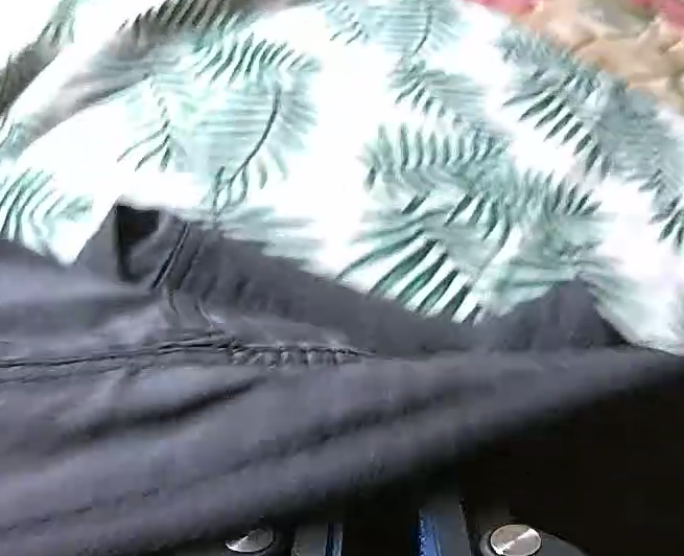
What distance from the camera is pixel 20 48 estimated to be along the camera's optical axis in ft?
1.20

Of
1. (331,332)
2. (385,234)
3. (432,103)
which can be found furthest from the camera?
(432,103)

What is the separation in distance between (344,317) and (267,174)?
0.377 ft

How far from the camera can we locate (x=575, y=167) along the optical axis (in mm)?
399

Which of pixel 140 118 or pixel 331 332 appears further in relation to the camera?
pixel 140 118

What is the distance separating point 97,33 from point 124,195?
0.16 metres

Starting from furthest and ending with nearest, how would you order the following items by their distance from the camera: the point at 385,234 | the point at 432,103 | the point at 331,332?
the point at 432,103 → the point at 385,234 → the point at 331,332

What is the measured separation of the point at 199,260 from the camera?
0.810 ft

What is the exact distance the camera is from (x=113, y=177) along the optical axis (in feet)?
1.04

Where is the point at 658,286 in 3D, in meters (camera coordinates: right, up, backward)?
(0.180, -0.006, -0.336)

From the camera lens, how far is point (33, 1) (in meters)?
0.42

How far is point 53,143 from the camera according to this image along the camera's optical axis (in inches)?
12.72

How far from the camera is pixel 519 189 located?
373 millimetres

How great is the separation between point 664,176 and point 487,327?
0.25 metres

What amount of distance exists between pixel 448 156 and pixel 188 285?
20.2 centimetres

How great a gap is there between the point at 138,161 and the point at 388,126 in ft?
0.51

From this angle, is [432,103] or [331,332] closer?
[331,332]

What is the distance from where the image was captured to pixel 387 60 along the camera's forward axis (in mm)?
445

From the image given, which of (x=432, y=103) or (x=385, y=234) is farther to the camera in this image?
(x=432, y=103)

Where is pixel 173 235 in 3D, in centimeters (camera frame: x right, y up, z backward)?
(-6.6, 1.6, -24.7)

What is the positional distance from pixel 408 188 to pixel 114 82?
0.630ft

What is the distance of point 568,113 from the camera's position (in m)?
0.44

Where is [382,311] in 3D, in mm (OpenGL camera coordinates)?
(17, -14, -267)
